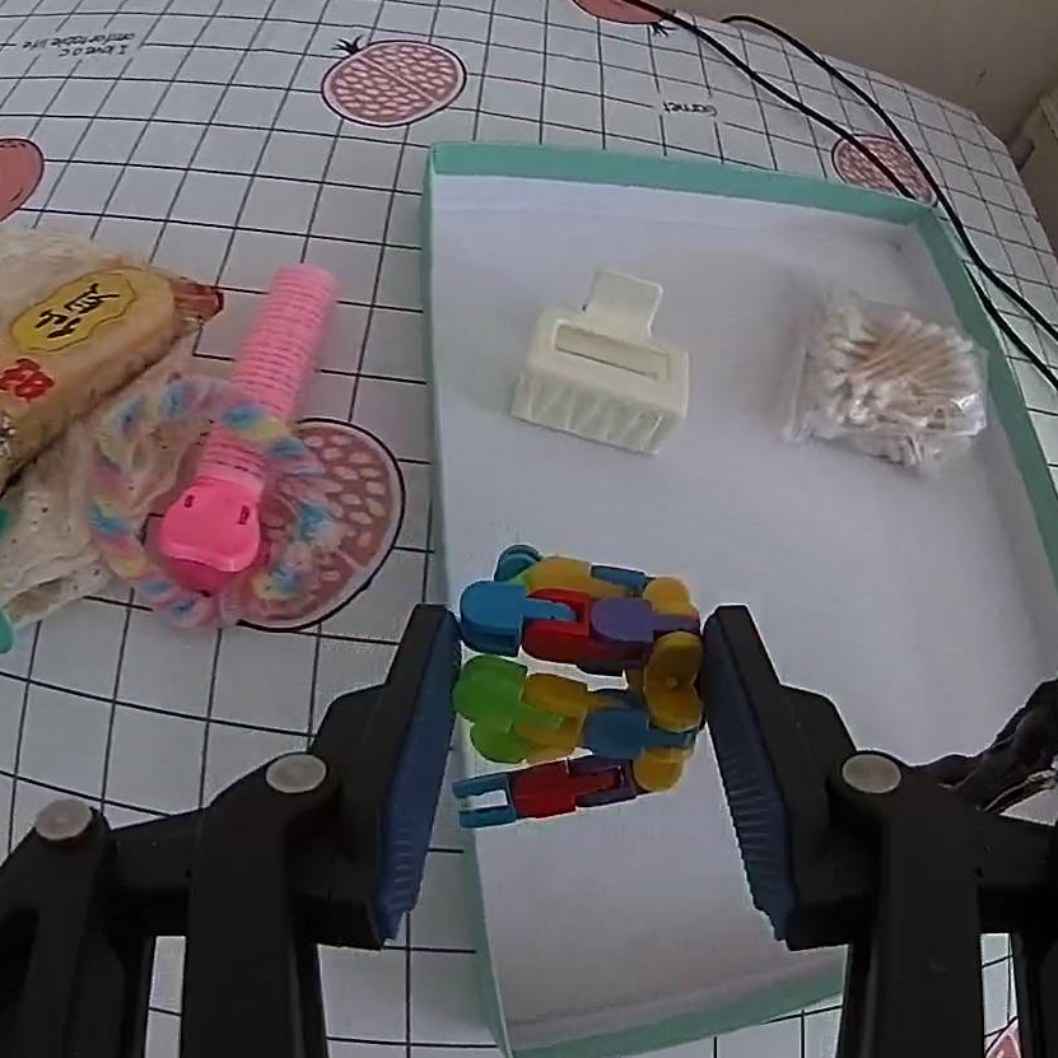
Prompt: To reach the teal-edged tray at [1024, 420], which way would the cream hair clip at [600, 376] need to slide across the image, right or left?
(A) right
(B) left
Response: A

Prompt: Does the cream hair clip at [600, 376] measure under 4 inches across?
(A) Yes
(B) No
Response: A

